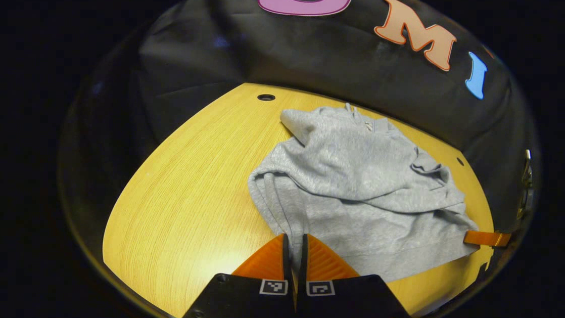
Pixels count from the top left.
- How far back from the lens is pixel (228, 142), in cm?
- ~30.0 centimetres
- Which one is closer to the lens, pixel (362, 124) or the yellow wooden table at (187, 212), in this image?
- the yellow wooden table at (187, 212)
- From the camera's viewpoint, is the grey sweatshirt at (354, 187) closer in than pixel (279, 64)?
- yep
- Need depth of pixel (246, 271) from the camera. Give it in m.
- ~0.076 metres
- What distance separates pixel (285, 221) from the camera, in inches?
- ~6.4 inches
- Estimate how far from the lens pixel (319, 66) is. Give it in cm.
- ~40.1 centimetres
